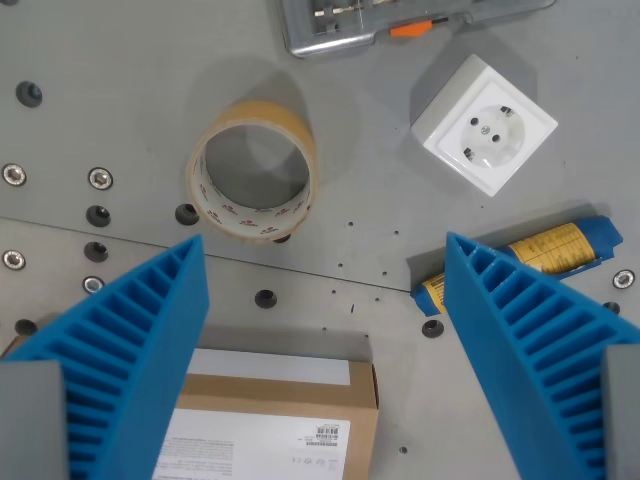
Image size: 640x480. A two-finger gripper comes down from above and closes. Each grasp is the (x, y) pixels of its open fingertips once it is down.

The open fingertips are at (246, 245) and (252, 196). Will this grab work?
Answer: Yes

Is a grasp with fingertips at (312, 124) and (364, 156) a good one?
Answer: No

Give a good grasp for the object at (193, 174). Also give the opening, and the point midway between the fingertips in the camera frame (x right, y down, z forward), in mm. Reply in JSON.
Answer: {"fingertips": [[291, 179], [329, 191]], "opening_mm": 28, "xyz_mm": [-9, -42, 421]}

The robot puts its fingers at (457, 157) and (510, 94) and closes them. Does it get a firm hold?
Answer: No

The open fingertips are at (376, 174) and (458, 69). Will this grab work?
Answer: No

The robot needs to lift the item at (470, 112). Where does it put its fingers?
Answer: [[442, 174], [519, 69]]

